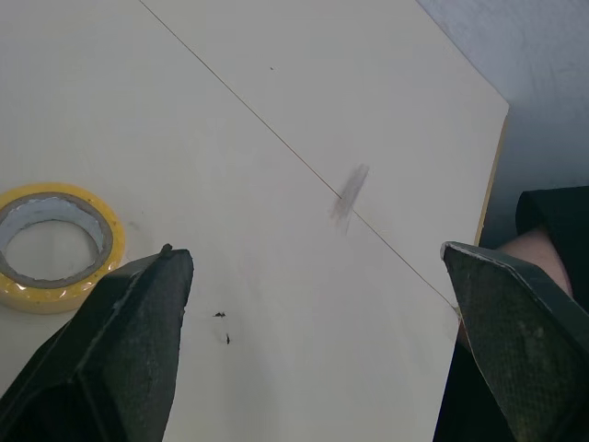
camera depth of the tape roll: 148 mm
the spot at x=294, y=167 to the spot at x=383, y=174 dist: 87 mm
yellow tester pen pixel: can't see any yellow tester pen
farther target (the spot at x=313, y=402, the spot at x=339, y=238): the spot at x=339, y=238
